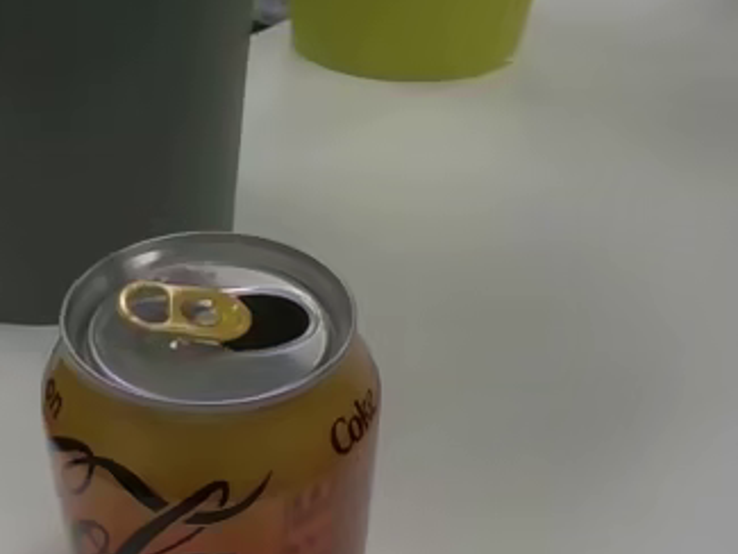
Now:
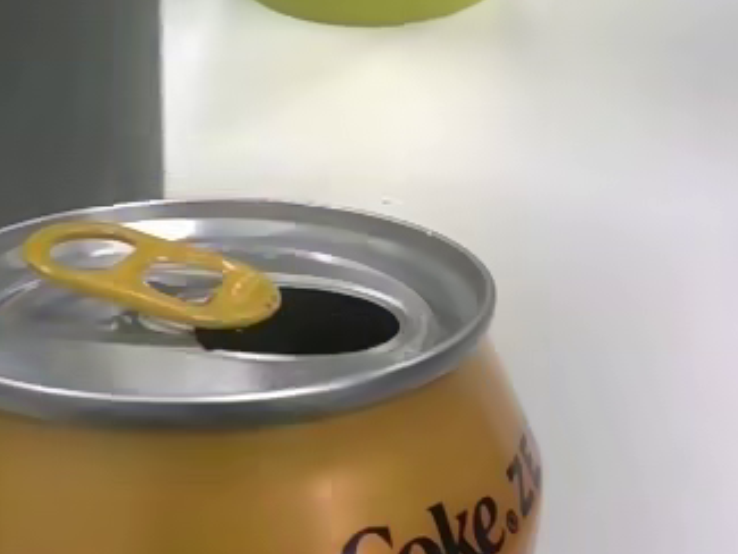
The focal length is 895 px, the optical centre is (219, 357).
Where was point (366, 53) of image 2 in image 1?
[401, 99]
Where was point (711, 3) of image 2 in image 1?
[696, 82]
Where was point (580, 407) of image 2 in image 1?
[567, 338]
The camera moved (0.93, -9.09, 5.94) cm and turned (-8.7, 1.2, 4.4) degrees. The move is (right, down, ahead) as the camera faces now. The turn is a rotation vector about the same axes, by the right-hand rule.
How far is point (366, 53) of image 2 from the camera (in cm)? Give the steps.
Same point in image 1: (401, 99)
Lens distortion: small
Corrected for the turn = (401, 99) rotated by (8.7, -1.2, -4.4) degrees = (365, -68)
Parallax in y = -68 − 53 = -121 px
Pixels from centre = -68 − 357 = -425 px
Depth = (focal length × move down − pixels from centre × move ahead) / parallax = (895 × (-9.09) − (-425) × 5.94) / (-121) = (-8135.55 − (-2524.5)) / (-121) = -5611.05 / (-121) = 46.4 cm
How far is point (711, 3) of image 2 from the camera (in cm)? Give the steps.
Same point in image 1: (696, 82)
Lens distortion: small
Corrected for the turn = (696, 82) rotated by (8.7, -1.2, -4.4) degrees = (673, -109)
Parallax in y = -109 − 3 = -112 px
Pixels from centre = -109 − 357 = -466 px
Depth = (focal length × move down − pixels from centre × move ahead) / parallax = (895 × (-9.09) − (-466) × 5.94) / (-112) = (-8135.55 − (-2768.04)) / (-112) = -5367.51 / (-112) = 47.9 cm
